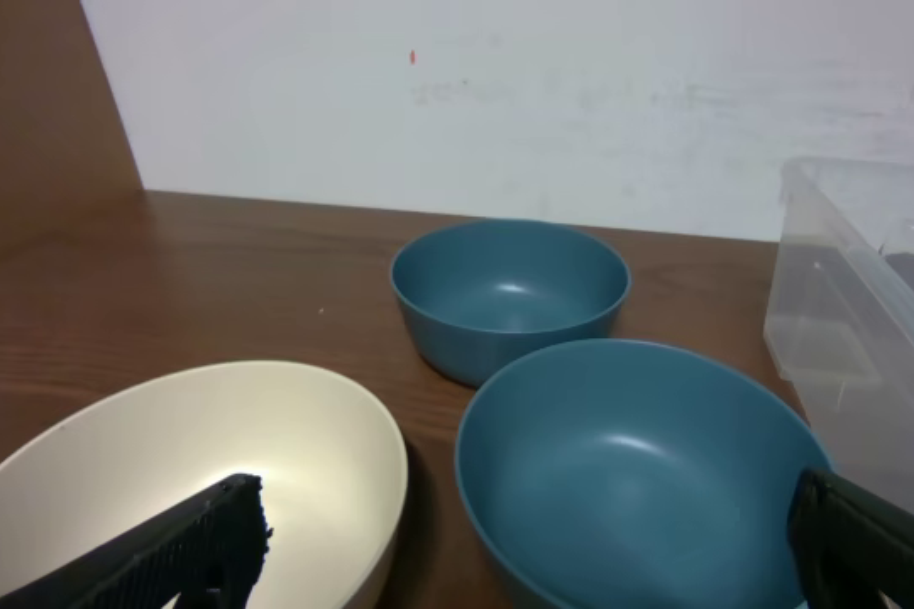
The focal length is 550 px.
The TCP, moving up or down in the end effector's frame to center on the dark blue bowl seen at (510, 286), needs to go 0.119 metres down.
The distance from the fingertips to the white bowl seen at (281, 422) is 0.235 metres.
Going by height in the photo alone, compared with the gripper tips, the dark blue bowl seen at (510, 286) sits higher.
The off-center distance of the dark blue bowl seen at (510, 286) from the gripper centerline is 0.005 metres left.
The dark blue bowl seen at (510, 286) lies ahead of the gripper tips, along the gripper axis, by 0.356 metres.
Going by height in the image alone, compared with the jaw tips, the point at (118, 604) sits lower.
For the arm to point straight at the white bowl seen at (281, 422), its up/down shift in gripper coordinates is 0.113 metres down.
